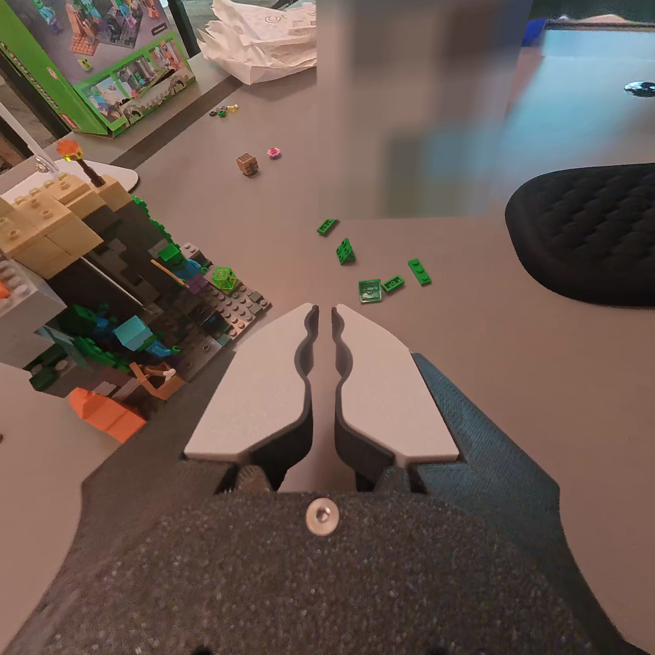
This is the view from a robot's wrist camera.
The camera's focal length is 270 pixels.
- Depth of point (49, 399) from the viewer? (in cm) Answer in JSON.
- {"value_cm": 19.6}
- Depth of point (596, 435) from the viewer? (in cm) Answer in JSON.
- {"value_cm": 14.7}
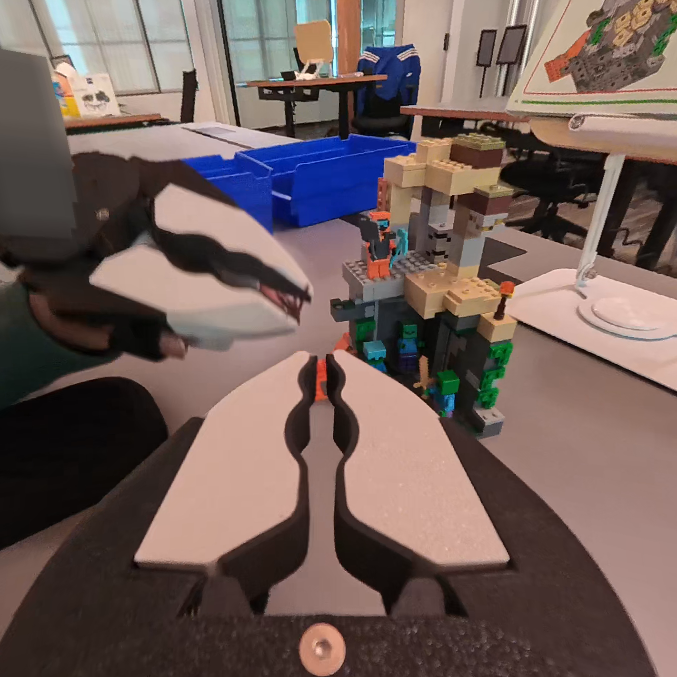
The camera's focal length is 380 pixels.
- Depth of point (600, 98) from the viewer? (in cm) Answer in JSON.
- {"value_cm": 36.9}
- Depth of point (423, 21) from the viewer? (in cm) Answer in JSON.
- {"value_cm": 509.6}
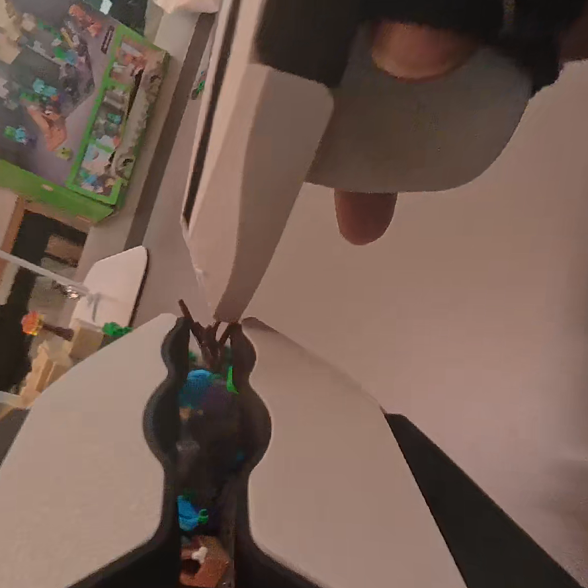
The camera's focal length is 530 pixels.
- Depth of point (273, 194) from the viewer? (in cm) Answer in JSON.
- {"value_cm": 10.2}
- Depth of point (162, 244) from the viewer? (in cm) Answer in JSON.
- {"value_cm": 43.5}
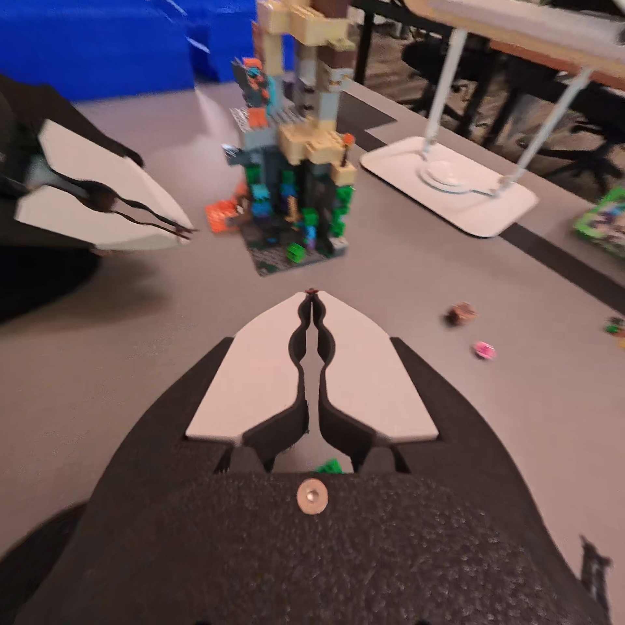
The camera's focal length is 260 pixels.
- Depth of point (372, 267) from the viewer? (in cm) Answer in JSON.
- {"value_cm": 28.4}
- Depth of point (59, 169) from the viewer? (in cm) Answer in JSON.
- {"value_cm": 15.9}
